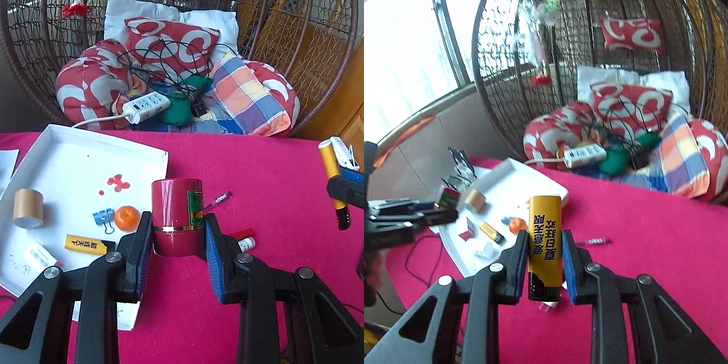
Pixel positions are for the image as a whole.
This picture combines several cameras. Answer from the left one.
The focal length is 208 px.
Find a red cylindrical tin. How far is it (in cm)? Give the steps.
Pixel: (176, 219)
Edge pixels: (177, 178), (179, 256)
Size in pixels = √((179 − 177)² + (256 − 178)²) = 78 px
Actual size ≈ 4.1 cm
Depth = focal length × actual size ÷ size in pixels = 208 × 4.1 ÷ 78 = 10.9 cm
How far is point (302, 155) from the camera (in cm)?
53.4
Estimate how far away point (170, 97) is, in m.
0.537
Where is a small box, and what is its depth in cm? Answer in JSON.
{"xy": [40, 254], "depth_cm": 22.1}
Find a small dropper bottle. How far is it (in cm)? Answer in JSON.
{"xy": [245, 243], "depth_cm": 32.2}
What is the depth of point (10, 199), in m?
0.262
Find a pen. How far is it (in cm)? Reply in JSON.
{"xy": [219, 200], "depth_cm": 37.7}
